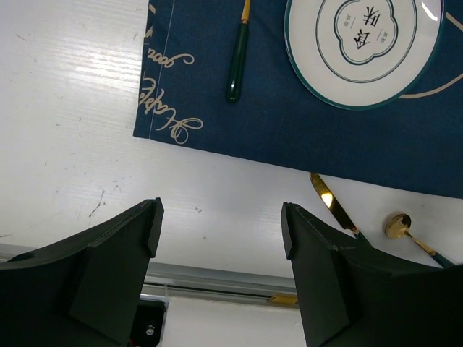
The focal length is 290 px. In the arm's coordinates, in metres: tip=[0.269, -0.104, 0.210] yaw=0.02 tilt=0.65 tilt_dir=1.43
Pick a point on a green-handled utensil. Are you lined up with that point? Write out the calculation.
Green-handled utensil: at (235, 79)
Spot straight below the gripper: (207, 151)
Offset right in the image ≈ 0.032 m
Offset up in the image ≈ 0.081 m
Image right, in the arm's axes = (cos(yaw), sin(yaw)) = (cos(0.02), sin(0.02)) = (1.000, 0.020)
Image up, in the arm's axes = (-sin(yaw), cos(yaw)) = (-0.020, 1.000)
Move = offset right · image right + offset up · image up = 0.032 · (1.000, 0.020) + 0.081 · (-0.020, 1.000) = (0.030, 0.082) m
Target = tip + move = (0.269, -0.104) + (0.030, 0.082) = (0.299, -0.022) m
Length of the move = √(0.030² + 0.082²) = 0.087 m
Lined up (within 0.02 m)? 0.087 ≥ 0.02, so no
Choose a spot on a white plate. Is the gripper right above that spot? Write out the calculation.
White plate: at (357, 52)
Spot straight below the gripper: (207, 151)
Offset right in the image ≈ 0.173 m
Offset up in the image ≈ 0.115 m
Image right, in the arm's axes = (cos(yaw), sin(yaw)) = (cos(0.02), sin(0.02)) = (1.000, 0.020)
Image up, in the arm's axes = (-sin(yaw), cos(yaw)) = (-0.020, 1.000)
Move = offset right · image right + offset up · image up = 0.173 · (1.000, 0.020) + 0.115 · (-0.020, 1.000) = (0.171, 0.118) m
Target = tip + move = (0.269, -0.104) + (0.171, 0.118) = (0.440, 0.014) m
Length of the move = √(0.171² + 0.118²) = 0.208 m
Lined up (within 0.02 m)? 0.208 ≥ 0.02, so no
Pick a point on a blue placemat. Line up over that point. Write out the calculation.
Blue placemat: at (404, 144)
Spot straight below the gripper: (207, 151)
Offset right in the image ≈ 0.251 m
Offset up in the image ≈ 0.007 m
Image right, in the arm's axes = (cos(yaw), sin(yaw)) = (cos(0.02), sin(0.02)) = (1.000, 0.020)
Image up, in the arm's axes = (-sin(yaw), cos(yaw)) = (-0.020, 1.000)
Move = offset right · image right + offset up · image up = 0.251 · (1.000, 0.020) + 0.007 · (-0.020, 1.000) = (0.251, 0.012) m
Target = tip + move = (0.269, -0.104) + (0.251, 0.012) = (0.520, -0.092) m
Length of the move = √(0.251² + 0.012²) = 0.251 m
Lined up before the move (within 0.02 m)? 0.251 ≥ 0.02, so no
